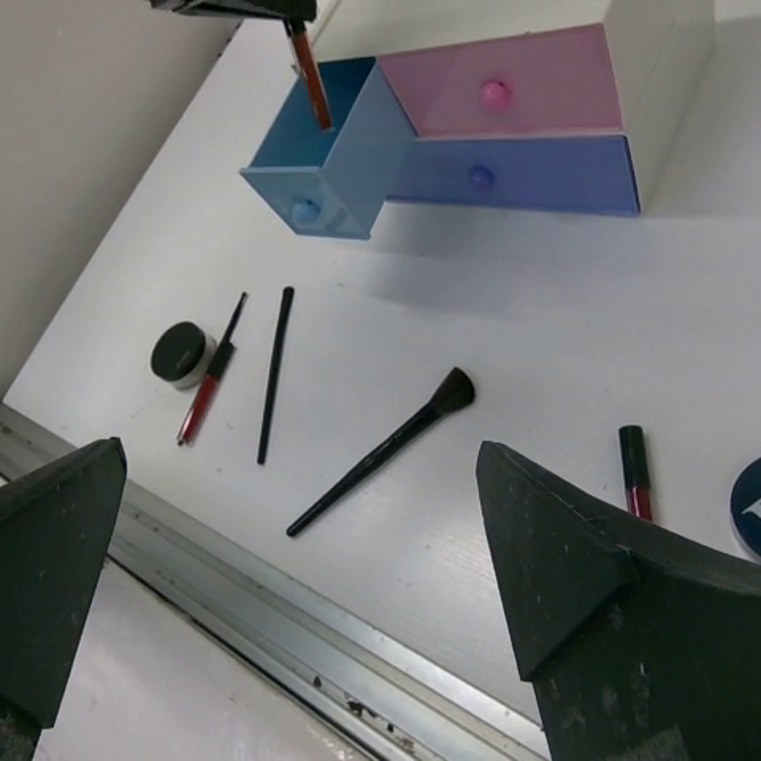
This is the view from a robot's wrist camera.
[INFO] the pink drawer near (546,83) approach-axis distance ahead of gripper: 29 cm
